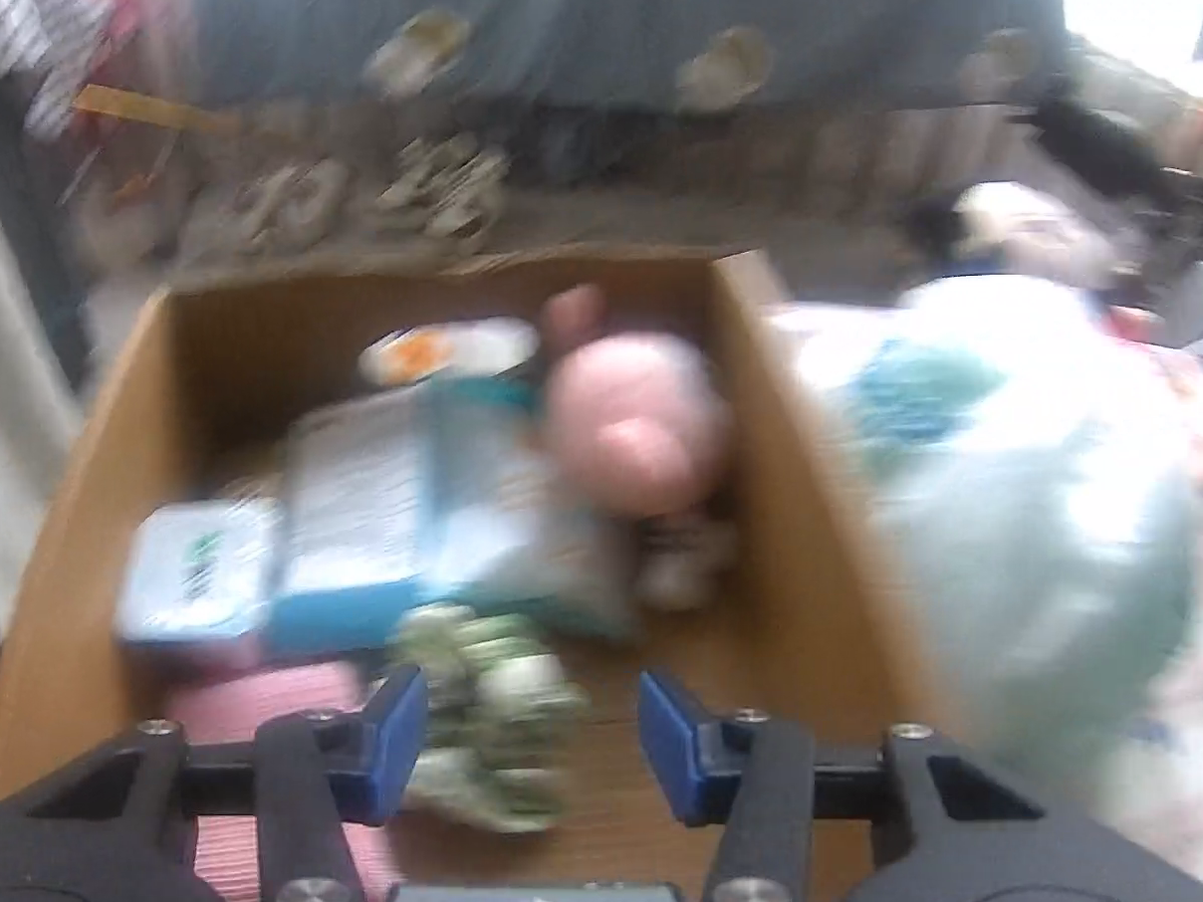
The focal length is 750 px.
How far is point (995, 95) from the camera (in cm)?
117.4
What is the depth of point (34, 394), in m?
0.700
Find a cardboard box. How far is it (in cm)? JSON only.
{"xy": [807, 635], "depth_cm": 24.8}
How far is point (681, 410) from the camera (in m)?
0.298
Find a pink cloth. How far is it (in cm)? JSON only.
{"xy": [226, 711], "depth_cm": 25.5}
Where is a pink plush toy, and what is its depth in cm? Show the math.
Location: (635, 419)
Edge pixels: (549, 448), (727, 446)
Size in the image = √((727 − 549)² + (448 − 446)²) = 178 px
True size ≈ 7.6 cm
Distance = focal length × true size / size in the image = 750 × 7.6 / 178 = 32.0 cm
